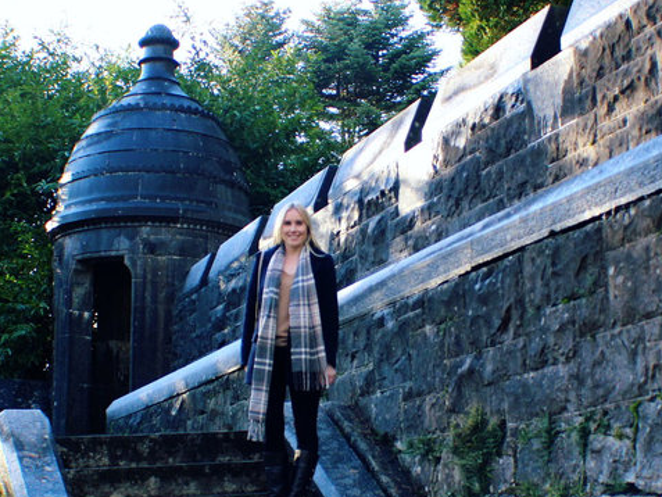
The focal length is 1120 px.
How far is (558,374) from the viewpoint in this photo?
15.9 ft

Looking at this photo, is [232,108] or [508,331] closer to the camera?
[508,331]

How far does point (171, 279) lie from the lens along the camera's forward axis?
39.8ft

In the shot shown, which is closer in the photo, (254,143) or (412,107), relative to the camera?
(412,107)

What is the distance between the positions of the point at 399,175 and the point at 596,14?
6.50 feet

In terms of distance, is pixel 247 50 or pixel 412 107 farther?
pixel 247 50

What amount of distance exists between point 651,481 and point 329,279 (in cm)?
207

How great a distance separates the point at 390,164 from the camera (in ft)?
23.3

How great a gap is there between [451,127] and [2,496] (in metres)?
3.20

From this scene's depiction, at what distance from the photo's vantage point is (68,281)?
1266 centimetres

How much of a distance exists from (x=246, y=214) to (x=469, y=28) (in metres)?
8.71

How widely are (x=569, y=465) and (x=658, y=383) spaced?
65 cm

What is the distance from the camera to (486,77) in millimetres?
6320

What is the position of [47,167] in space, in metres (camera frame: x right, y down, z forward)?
(-4.66, -1.33, 18.88)

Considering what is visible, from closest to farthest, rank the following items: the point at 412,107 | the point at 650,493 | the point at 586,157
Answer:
the point at 650,493, the point at 586,157, the point at 412,107

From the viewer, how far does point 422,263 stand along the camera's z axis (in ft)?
19.8

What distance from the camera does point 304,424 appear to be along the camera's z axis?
5.55 meters

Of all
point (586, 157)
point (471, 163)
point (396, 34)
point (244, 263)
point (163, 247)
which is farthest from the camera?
point (396, 34)

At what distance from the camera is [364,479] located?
19.5 ft

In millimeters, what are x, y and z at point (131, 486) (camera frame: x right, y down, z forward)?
(-1066, 1274, 6002)

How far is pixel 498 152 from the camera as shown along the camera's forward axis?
5895 millimetres

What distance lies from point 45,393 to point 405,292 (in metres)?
8.27

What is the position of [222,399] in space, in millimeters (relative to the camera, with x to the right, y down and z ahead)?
(-770, 1077, 8006)
